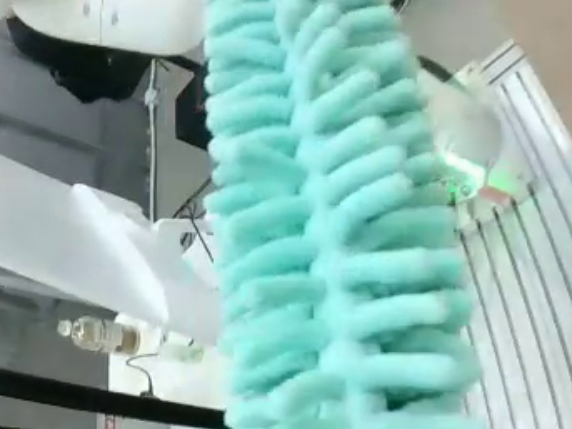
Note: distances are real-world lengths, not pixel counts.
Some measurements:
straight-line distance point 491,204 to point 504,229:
1.5 inches
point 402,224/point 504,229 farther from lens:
point 504,229
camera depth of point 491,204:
30.6 inches
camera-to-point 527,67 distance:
32.0 inches
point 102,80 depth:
98.8 inches
